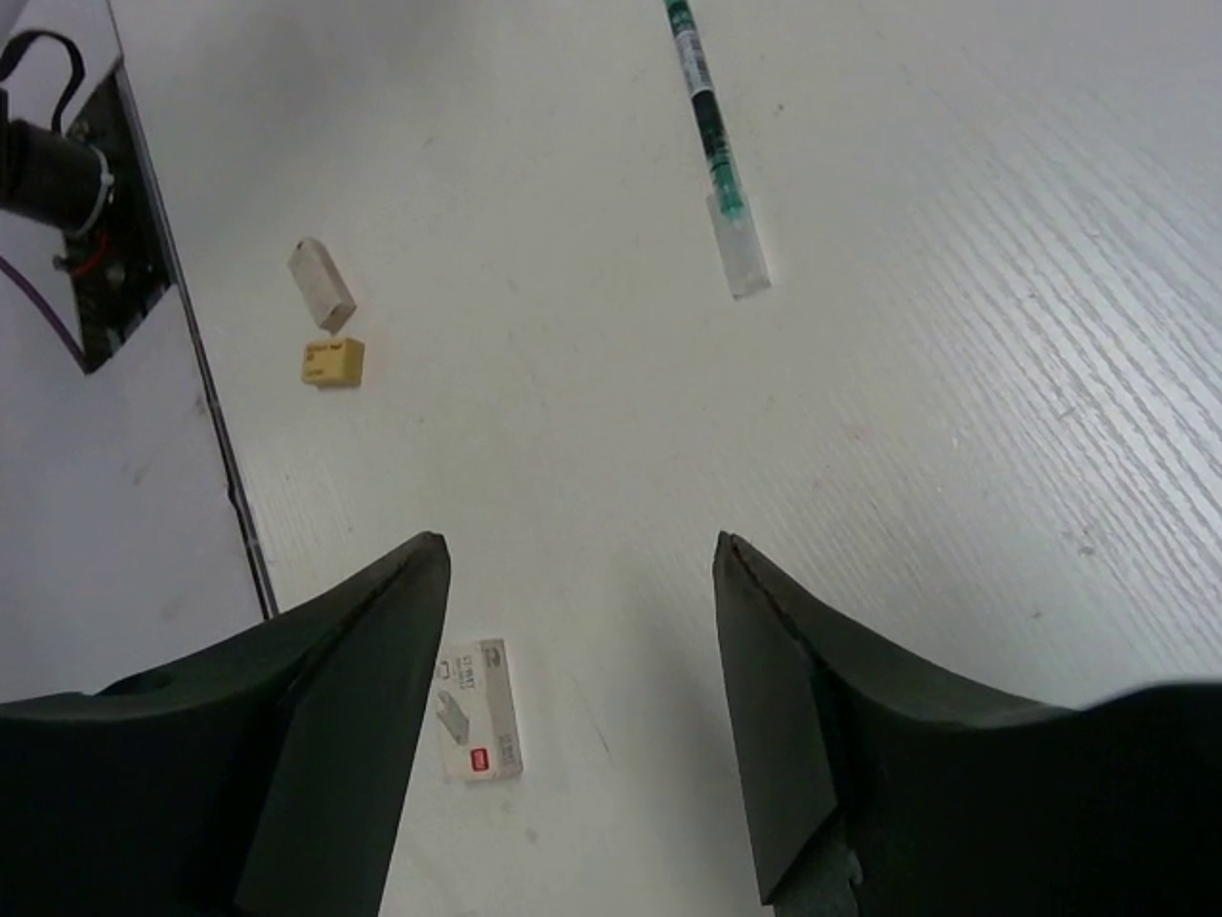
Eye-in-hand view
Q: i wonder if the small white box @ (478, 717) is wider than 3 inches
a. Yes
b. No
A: b. No
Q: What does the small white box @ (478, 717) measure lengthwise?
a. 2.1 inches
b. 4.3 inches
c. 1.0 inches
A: a. 2.1 inches
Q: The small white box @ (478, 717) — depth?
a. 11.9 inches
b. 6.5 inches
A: a. 11.9 inches
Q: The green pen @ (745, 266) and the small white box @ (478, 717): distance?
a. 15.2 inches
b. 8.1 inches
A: b. 8.1 inches
